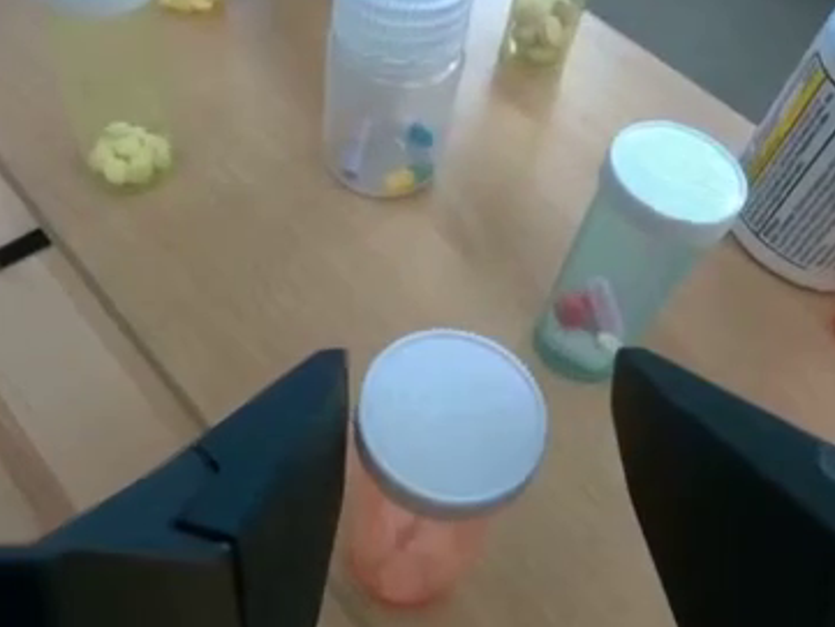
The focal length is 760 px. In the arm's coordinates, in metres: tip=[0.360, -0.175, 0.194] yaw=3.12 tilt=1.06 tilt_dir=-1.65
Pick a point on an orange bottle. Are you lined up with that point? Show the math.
Orange bottle: pixel (438, 463)
Where the gripper would land if lowered vertically: (500, 390)
Gap right in the image: about -0.010 m
Gap up in the image: about -0.014 m
Image right, in the arm's axes = (cos(yaw), sin(yaw)) = (cos(3.12), sin(3.12)) = (-1.000, 0.022)
Image up, in the arm's axes = (-sin(yaw), cos(yaw)) = (-0.022, -1.000)
Move = gap right * image right + gap up * image up = -0.010 * (-1.000, 0.022) + (-0.014) * (-0.022, -1.000) = (0.010, 0.014) m
Target = tip + move = (0.360, -0.175) + (0.010, 0.014) = (0.370, -0.161) m
Length of the move = sqrt(0.010^2 + 0.014^2) = 0.017 m
Lined up (within 0.02 m)? 0.017 < 0.02, so yes
